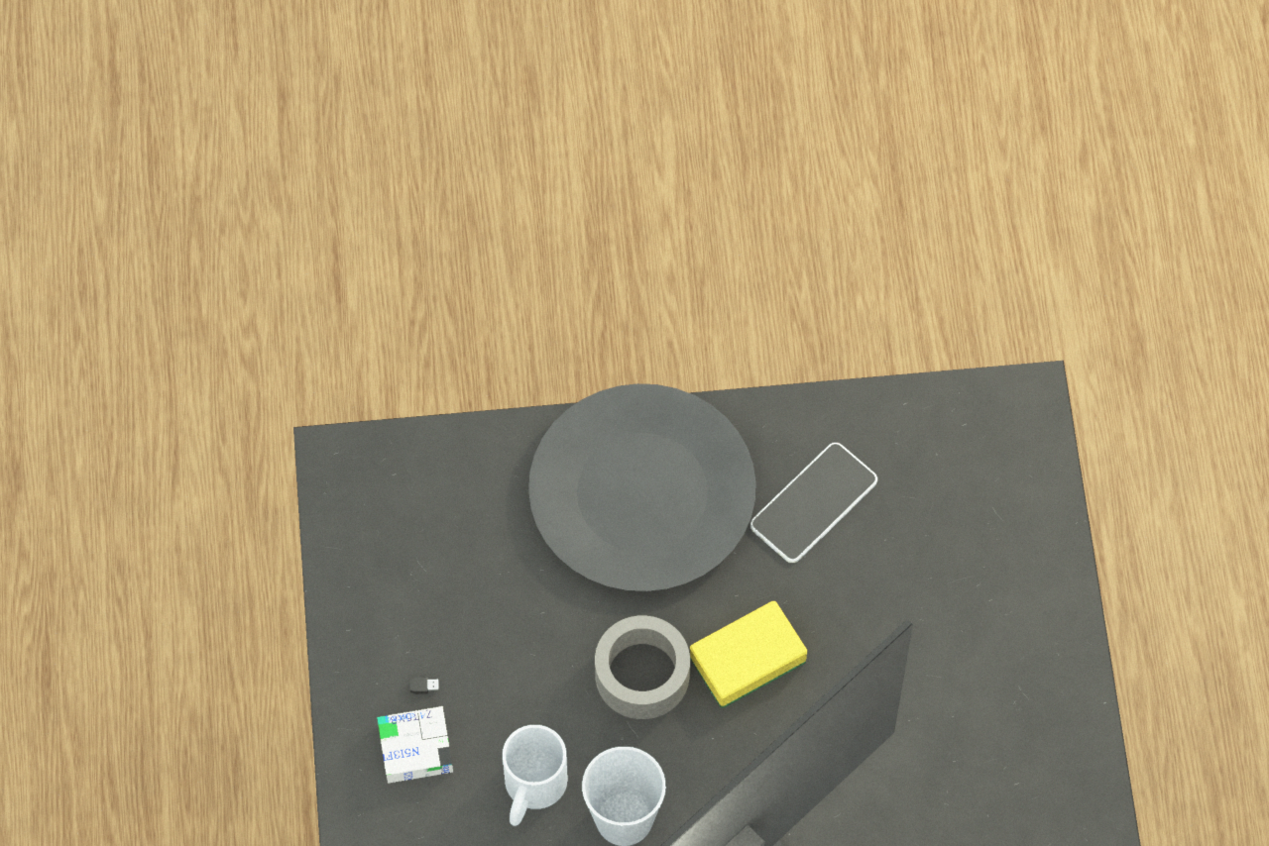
Query: Give the depth of the spot at x=636, y=478 relative to the camera. Measure in feet. Tell me briefly.
Result: Roughly 14.4ft.
Query: What is the direct line distance between the sponge at x=748, y=654 and the phone at x=813, y=502? Measure in feet. Tell me briefly.
Result: approx 0.7ft
Query: The phone at x=813, y=502 vs the spot at x=357, y=156: is the first one farther from the camera? (yes/no)
Result: no
Query: In terms of depth, which comes first from the camera: the spot at x=669, y=381 or the spot at x=808, y=510? Tell me briefly.
Result: The spot at x=808, y=510, by the look of it.
Query: Estimate the distance from the camera to the plate at x=641, y=486. Measure in feet. Tell me briefly.
Result: 14.4ft from the camera.
Query: distance camera the sponge at x=748, y=654
Measure in feet. Tell me briefly.
Result: Maybe 14.0ft.
Query: distance camera the mug at x=533, y=769
Measure in feet. Tell me briefly.
Result: 13.9ft or so.
Query: Depth to the spot at x=638, y=784, please. Measure in feet. Tell me briefly.
Result: Roughly 13.8ft from the viewpoint.
